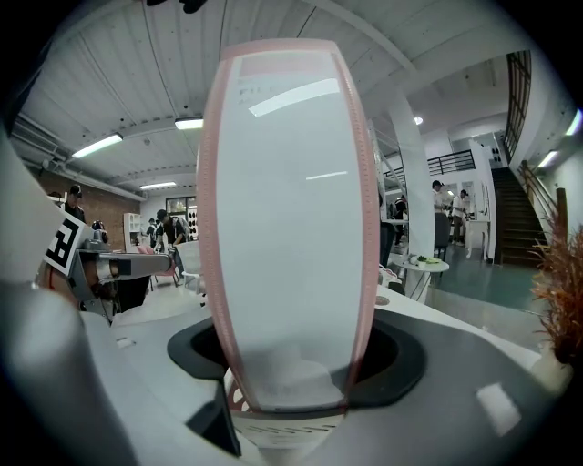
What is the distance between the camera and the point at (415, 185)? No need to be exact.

Maybe 106 cm.

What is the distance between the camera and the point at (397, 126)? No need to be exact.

Maybe 107 cm.

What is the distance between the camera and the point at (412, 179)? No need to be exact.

Maybe 108 cm.

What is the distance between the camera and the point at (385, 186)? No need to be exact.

Maybe 128 cm.

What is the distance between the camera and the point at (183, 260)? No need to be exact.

Maybe 130 cm.

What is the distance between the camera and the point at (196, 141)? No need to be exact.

Maybe 212 cm.

